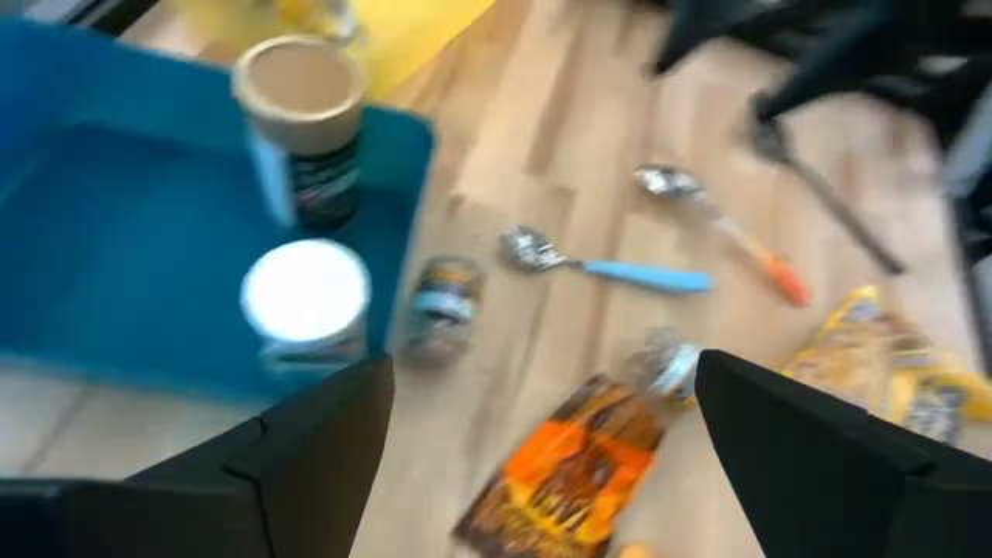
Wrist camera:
The arm's lateral step to align the jaws with the yellow ramen packet near (870,358) is 23 cm right.
The gap from the gripper tips to the white-lidded can near (304,285) is around 12 cm.
Along where the gripper points, the separation between its tips and the yellow ramen packet near (870,358) is 20 cm.
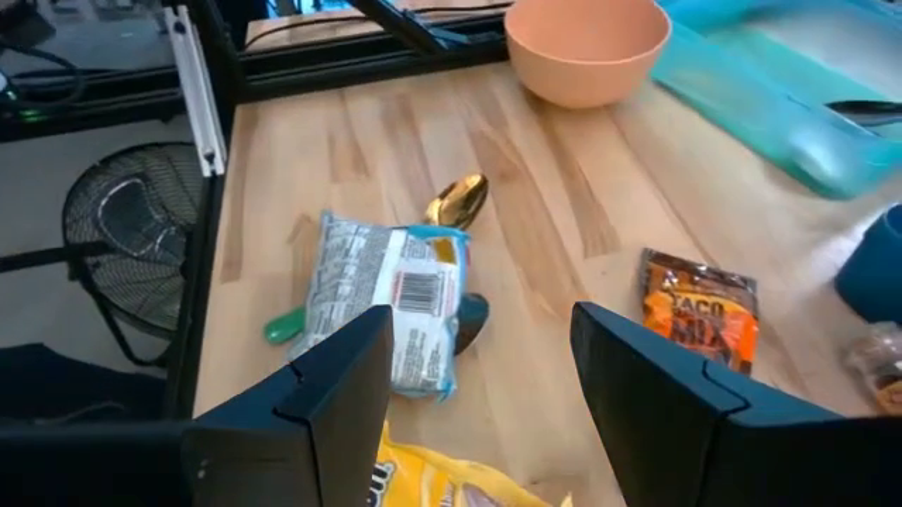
The arm's lateral step to align the jaws with the white snack bag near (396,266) is 4 cm left.
The gap from the gripper tips to the orange taco mix packet is around 25 cm.
Along where the gripper points, the separation between its tips and the gold spoon near (453,210) is 25 cm.
